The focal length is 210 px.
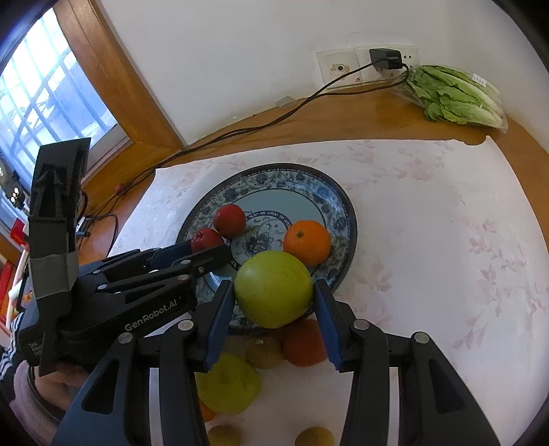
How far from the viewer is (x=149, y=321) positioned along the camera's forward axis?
0.085 meters

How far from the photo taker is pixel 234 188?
0.236m

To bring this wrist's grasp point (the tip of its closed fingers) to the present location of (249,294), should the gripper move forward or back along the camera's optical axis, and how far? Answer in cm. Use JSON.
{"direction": "back", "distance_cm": 2.5}

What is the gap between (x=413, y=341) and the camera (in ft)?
0.198

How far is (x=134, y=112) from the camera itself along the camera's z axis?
0.311m

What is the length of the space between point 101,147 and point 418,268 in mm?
733

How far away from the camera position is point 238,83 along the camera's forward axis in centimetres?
34.2

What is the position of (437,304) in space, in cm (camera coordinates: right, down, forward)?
(12.0, 5.4, 11.4)

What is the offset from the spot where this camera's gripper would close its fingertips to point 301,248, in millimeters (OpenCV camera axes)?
(17, -24, 17)

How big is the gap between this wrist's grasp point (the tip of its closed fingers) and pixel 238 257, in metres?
0.071

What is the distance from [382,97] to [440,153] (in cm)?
19.3

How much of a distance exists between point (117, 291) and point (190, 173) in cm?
26.8

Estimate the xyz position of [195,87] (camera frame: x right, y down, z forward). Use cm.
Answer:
(-15.7, -28.2, 32.4)

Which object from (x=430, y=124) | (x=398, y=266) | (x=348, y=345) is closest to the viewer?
(x=348, y=345)

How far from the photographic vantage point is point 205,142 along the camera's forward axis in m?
0.393

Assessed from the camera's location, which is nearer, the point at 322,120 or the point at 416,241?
the point at 416,241

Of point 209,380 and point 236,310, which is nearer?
point 209,380

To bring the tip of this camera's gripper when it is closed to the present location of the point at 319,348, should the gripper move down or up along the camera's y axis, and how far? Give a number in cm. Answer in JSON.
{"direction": "down", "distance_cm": 3.3}

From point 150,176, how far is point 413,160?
1.588 ft

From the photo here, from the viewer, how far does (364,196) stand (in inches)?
7.47

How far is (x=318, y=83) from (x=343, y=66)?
0.072 meters

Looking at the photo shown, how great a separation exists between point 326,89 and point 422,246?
38.5 cm

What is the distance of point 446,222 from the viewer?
0.143m

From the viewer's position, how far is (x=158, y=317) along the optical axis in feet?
0.294

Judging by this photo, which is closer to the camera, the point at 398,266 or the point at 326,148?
the point at 398,266

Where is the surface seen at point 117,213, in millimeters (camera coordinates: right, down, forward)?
(-347, -38, 372)

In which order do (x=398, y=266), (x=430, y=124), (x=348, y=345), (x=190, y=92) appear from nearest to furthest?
1. (x=348, y=345)
2. (x=398, y=266)
3. (x=430, y=124)
4. (x=190, y=92)
